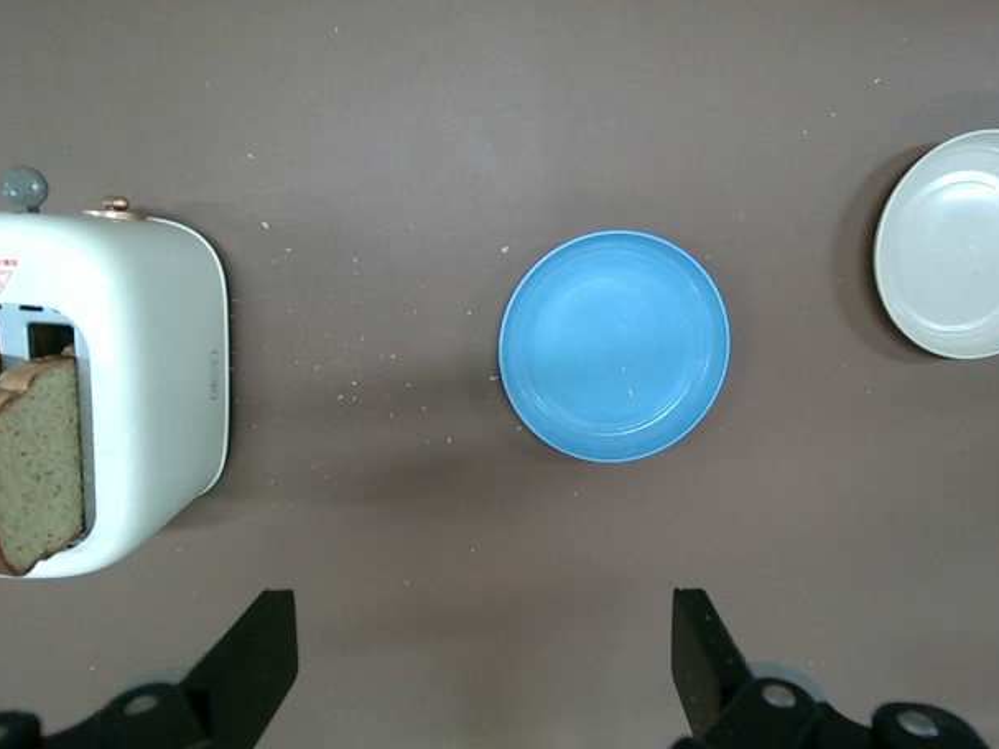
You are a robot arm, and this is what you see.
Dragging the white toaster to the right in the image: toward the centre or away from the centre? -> toward the centre
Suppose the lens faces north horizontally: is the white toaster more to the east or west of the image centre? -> west
